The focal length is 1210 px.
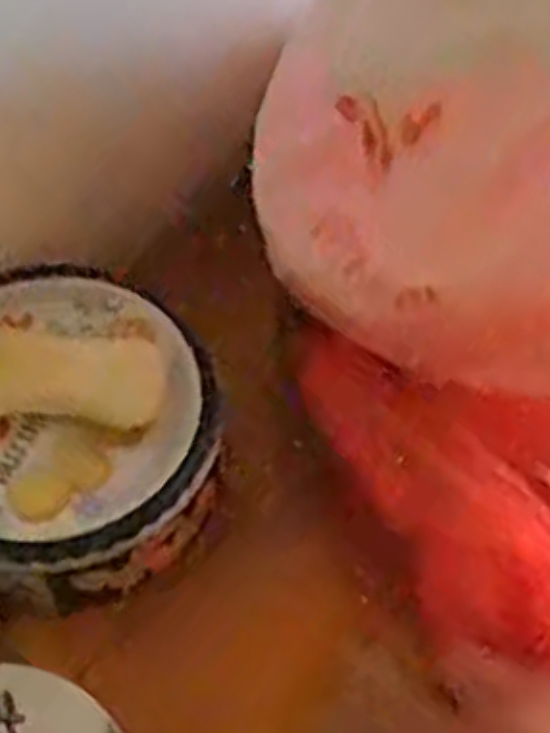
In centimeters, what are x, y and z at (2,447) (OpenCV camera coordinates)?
(-11.6, 3.5, 53.2)

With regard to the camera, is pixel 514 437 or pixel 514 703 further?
pixel 514 437

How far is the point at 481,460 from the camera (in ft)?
1.714

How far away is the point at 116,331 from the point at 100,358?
1.7cm

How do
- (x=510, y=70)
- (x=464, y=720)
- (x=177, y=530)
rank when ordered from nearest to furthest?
1. (x=510, y=70)
2. (x=464, y=720)
3. (x=177, y=530)

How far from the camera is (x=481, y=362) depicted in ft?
1.675

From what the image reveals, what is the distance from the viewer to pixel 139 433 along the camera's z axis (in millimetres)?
531

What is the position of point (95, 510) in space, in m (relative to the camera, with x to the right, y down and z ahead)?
(-0.076, 0.062, 0.519)

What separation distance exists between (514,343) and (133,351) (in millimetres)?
170

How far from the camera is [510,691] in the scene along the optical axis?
473mm

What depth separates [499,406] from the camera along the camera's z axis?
0.519 metres

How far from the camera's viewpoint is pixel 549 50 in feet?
1.414

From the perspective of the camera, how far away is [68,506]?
1.705 feet

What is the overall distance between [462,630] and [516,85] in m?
0.224

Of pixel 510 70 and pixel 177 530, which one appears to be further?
pixel 177 530

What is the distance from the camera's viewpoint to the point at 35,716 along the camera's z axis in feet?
1.609

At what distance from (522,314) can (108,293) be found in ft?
0.642

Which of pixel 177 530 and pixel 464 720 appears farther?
pixel 177 530

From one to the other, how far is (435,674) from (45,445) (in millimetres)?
194

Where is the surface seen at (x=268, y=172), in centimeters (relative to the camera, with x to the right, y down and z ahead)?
(-0.2, -8.1, 52.1)

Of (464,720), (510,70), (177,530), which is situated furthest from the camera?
(177,530)

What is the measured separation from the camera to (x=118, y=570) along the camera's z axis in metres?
0.533

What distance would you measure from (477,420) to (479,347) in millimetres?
36
